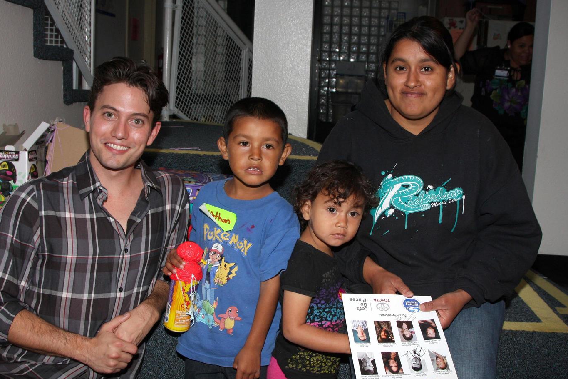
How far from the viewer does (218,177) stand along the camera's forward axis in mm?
2287

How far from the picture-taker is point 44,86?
282 cm

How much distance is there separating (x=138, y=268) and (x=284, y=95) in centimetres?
223

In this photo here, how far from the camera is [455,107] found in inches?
62.6

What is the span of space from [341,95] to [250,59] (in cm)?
204

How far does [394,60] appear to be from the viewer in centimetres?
157

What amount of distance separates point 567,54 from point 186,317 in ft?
8.87

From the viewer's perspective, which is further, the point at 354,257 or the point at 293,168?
the point at 293,168

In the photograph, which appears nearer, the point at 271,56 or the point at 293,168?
the point at 293,168

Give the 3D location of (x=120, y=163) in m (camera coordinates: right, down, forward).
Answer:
(-0.49, -0.08, 1.46)

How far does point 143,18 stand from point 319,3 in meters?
3.83

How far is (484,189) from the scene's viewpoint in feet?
5.04

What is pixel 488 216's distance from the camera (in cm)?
155

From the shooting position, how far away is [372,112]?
1651 mm

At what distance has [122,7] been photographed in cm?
619

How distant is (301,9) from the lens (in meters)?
3.31

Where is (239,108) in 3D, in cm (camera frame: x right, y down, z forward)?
(-15, -27, 159)

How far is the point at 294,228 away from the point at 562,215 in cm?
228

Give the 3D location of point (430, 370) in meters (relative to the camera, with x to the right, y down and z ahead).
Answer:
(0.39, 0.49, 1.29)

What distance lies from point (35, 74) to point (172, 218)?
5.45 ft

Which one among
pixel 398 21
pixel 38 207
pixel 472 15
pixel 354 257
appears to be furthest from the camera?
pixel 398 21

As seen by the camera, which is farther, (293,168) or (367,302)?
(293,168)

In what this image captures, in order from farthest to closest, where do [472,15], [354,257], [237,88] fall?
1. [237,88]
2. [472,15]
3. [354,257]
